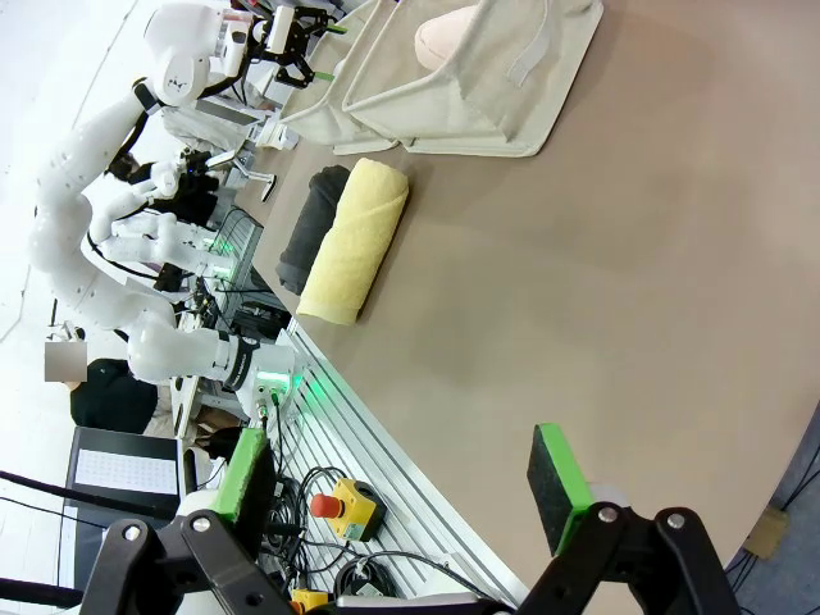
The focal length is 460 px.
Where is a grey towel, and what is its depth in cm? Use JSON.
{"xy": [309, 224], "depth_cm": 69.2}
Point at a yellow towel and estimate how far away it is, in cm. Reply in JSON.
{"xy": [352, 245], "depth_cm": 56.6}
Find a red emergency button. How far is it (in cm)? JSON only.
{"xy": [340, 504], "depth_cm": 66.1}
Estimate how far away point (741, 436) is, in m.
0.218
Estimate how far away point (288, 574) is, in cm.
82.6
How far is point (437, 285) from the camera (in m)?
0.495
